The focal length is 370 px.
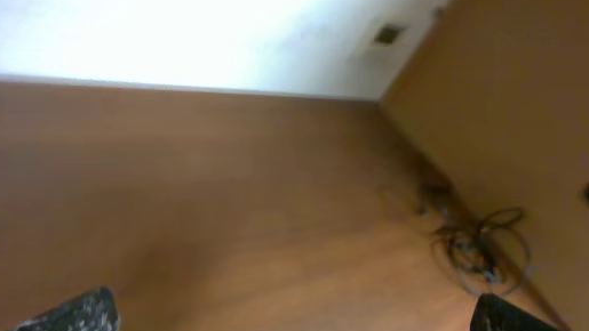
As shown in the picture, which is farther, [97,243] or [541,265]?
[541,265]

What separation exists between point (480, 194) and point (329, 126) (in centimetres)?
45.0

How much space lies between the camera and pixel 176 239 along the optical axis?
0.546 metres

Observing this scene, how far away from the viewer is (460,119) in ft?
3.343

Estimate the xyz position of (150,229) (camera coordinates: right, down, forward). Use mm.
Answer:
(-208, 93, 536)

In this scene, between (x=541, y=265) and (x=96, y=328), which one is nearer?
(x=96, y=328)

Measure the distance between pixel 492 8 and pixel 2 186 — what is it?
1074mm

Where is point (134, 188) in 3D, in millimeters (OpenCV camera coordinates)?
(-246, 36, 573)

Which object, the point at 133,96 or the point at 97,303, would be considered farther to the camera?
the point at 133,96

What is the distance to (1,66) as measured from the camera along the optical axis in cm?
59.7

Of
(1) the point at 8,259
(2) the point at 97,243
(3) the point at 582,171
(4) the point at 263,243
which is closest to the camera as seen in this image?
(1) the point at 8,259

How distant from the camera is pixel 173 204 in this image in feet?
1.916

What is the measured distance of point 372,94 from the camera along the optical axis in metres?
1.172

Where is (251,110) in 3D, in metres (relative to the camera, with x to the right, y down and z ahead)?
(-0.099, -0.126, 0.854)

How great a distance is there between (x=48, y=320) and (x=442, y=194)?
1.021m

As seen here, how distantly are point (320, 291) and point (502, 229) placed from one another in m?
0.612

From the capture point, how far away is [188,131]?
71.4 cm

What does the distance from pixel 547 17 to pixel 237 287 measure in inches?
35.07

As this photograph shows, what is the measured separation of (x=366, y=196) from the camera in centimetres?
82.8

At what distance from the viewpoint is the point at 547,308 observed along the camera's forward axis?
2.788 feet

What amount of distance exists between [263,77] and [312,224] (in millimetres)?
391

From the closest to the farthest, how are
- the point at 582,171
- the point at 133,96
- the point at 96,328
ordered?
the point at 96,328
the point at 133,96
the point at 582,171

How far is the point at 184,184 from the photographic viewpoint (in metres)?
0.622
